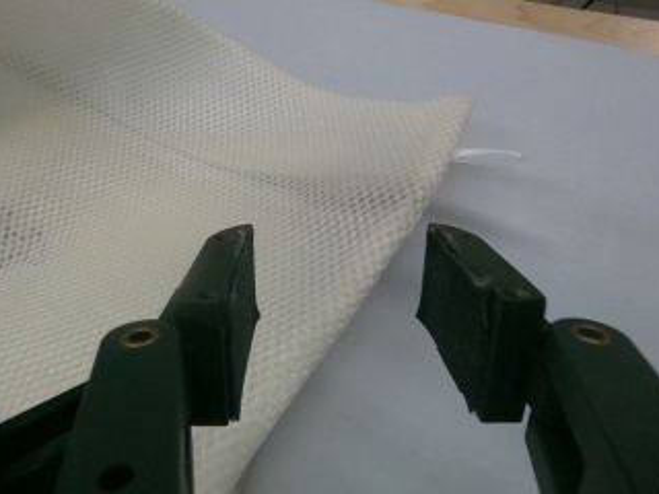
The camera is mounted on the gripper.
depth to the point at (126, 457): 2 inches
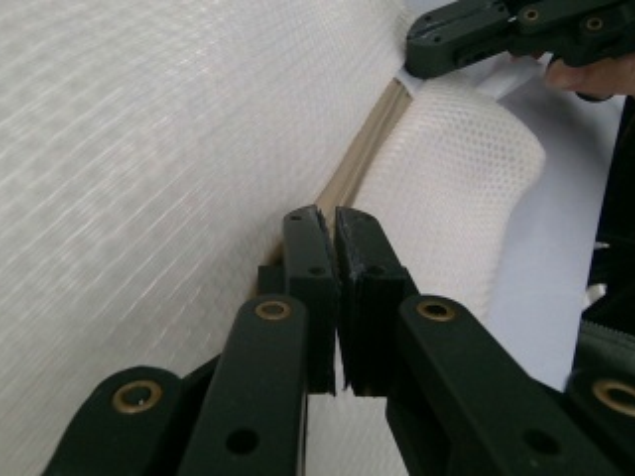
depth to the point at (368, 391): 3 inches
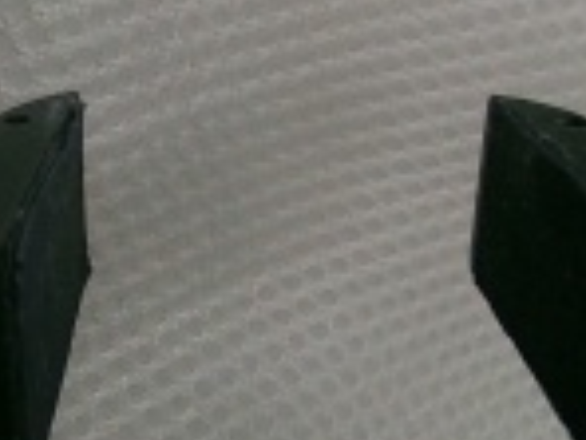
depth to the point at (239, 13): 6 inches
